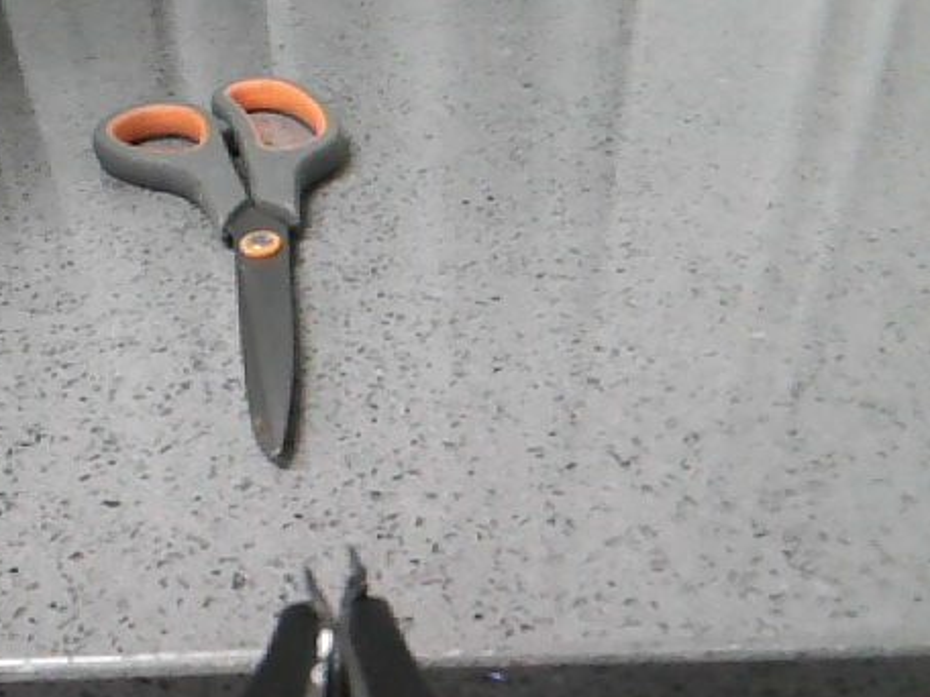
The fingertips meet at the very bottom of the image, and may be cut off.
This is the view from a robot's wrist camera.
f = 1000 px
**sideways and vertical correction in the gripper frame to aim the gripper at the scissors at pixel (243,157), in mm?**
The in-plane displacement from the gripper axis to the scissors at pixel (243,157) amounts to 26 mm left and 33 mm up.

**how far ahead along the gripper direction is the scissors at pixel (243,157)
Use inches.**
Depth-wise, along the approach, the scissors at pixel (243,157) lies in front of the fingers by 8.6 in.

